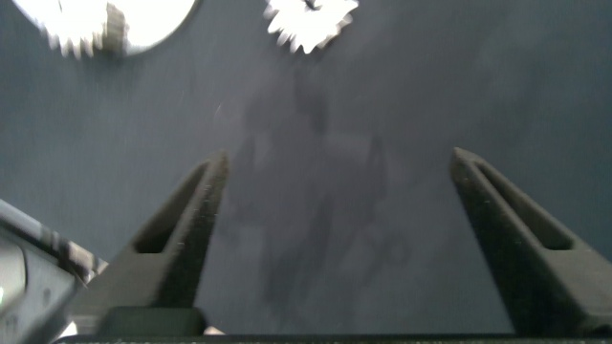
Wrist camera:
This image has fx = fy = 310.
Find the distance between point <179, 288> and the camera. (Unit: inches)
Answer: 3.1 in
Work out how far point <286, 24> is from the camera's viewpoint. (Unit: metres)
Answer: 0.195 m
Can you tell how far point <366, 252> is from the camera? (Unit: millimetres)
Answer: 264 mm
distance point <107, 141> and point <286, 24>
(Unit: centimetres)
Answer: 16.2 cm
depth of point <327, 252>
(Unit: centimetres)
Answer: 26.3 cm
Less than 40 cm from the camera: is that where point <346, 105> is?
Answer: Yes
